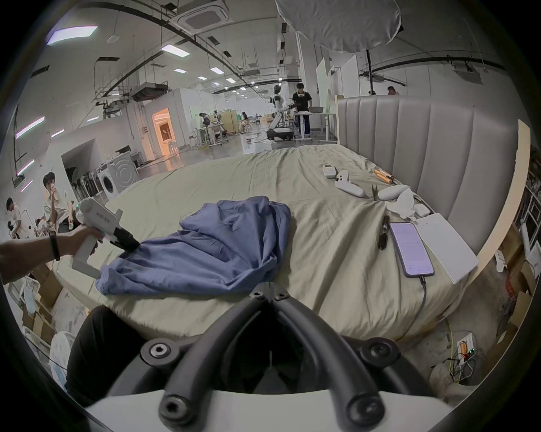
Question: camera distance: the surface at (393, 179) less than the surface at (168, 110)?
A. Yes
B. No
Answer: A. Yes

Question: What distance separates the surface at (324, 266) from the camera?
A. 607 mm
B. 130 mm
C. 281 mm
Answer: C. 281 mm

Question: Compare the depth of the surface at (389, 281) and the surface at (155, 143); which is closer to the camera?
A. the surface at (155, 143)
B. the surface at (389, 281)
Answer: B. the surface at (389, 281)

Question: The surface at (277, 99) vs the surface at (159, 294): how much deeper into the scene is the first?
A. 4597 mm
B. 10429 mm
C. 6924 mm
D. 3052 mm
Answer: D. 3052 mm

